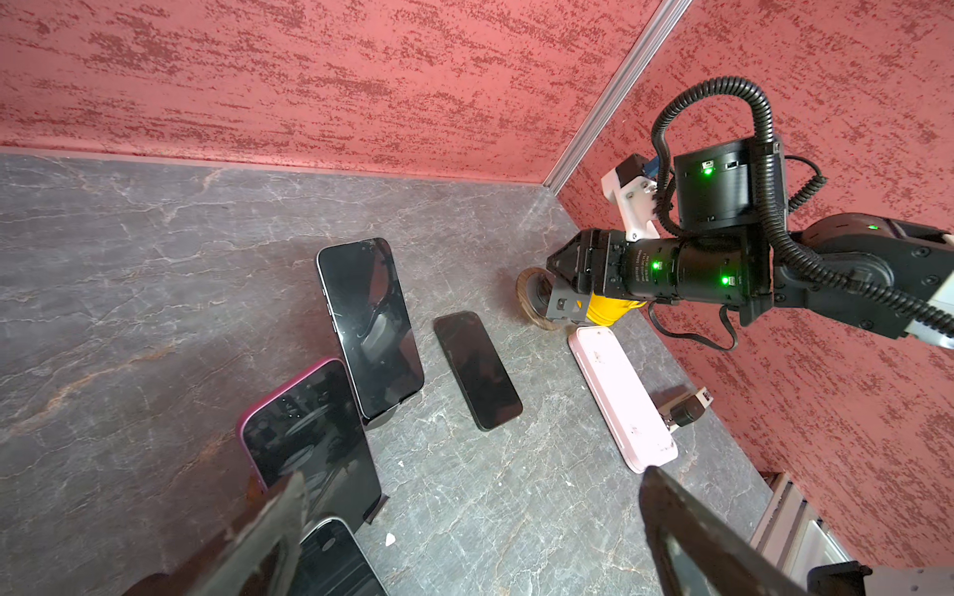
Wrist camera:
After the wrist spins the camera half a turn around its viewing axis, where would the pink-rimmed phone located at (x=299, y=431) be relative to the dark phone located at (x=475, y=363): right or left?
right
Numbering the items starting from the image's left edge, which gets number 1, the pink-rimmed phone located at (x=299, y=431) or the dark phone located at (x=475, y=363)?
the pink-rimmed phone
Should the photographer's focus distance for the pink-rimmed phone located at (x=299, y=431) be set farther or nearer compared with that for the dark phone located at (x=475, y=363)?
nearer
